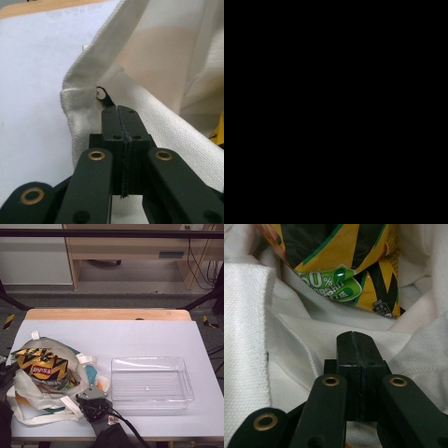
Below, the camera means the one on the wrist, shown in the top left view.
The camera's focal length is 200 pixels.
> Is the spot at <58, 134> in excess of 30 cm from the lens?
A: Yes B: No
B
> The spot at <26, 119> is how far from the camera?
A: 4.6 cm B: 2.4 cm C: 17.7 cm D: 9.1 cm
C
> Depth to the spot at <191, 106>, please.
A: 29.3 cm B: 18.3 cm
B
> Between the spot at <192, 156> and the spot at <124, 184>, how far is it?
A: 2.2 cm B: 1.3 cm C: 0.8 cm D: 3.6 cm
D
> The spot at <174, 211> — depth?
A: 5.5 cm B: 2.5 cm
A
